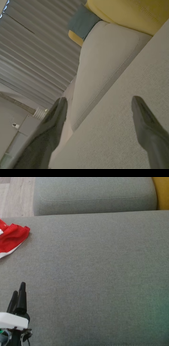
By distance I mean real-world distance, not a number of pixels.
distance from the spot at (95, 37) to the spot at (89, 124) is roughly 128 centimetres
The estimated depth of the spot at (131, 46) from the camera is 64 centimetres.
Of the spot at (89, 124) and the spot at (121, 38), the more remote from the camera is the spot at (121, 38).
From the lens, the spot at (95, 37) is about 159 centimetres away.
